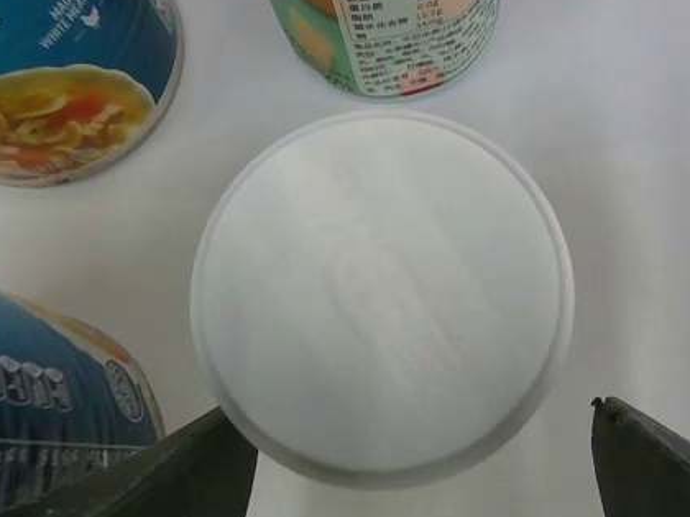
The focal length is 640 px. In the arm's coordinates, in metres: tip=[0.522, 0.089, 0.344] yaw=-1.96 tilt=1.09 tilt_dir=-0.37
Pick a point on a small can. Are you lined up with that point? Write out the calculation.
Small can: at (45, 53)
Spot straight below the gripper: (422, 419)
Error right in the picture ≈ -0.083 m
Error up in the picture ≈ 0.078 m
Picture right, in the arm's axes = (cos(yaw), sin(yaw)) = (cos(-1.96), sin(-1.96)) = (-0.379, -0.925)
Picture up, in the arm's axes = (-sin(yaw), cos(yaw)) = (0.925, -0.379)
Move = error right × picture right + error up × picture up = -0.083 × (-0.379, -0.925) + 0.078 × (0.925, -0.379) = (0.104, 0.047) m
Target = tip + move = (0.522, 0.089) + (0.104, 0.047) = (0.626, 0.136) m
Distance to move = √(0.104² + 0.047²) = 0.114 m
Lined up (within 0.02 m)? 0.114 ≥ 0.02, so no
